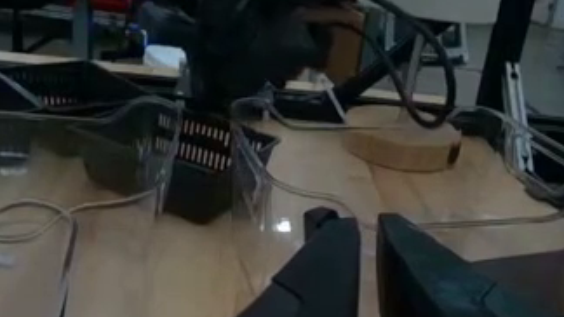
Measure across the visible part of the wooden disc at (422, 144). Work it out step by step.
Real size ≈ 11.7 cm
Opposite edges: (361, 129), (457, 153)
Apparent size = √((457 − 361)² + (153 − 129)²) = 99 px
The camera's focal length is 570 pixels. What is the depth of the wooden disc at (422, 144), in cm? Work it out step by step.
Depth = focal length × real size / apparent size = 570 × 11.7 / 99 = 67.4 cm
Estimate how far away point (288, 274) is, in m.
0.078
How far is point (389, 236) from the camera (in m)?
0.094
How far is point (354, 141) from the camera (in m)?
0.665
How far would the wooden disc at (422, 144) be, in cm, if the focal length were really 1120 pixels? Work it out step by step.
Depth = focal length × real size / apparent size = 1120 × 11.7 / 99 = 132.4 cm
